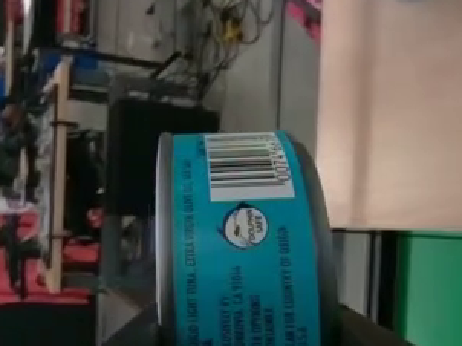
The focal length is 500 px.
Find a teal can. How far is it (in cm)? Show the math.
Location: (236, 296)
Edges: (158, 301), (335, 297)
Size in pixels = √((335 - 158)² + (301 - 297)²) = 177 px
Actual size ≈ 3.2 cm
Depth = focal length · actual size / size in pixels = 500 · 3.2 / 177 = 9.0 cm
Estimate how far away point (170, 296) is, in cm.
8.7
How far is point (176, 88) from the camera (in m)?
2.97
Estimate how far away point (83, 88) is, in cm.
289.8
